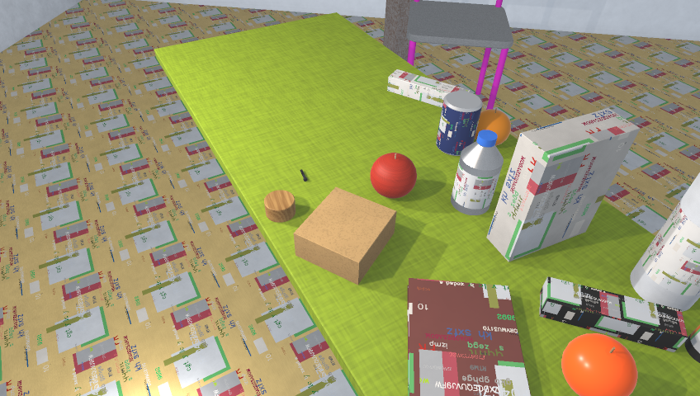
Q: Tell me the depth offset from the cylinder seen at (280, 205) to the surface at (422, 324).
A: -15.0 cm.
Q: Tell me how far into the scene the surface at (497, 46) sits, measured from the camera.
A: 189.5 cm.
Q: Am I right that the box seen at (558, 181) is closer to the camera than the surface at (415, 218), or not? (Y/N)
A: Y.
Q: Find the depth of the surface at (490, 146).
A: 73.6 cm.
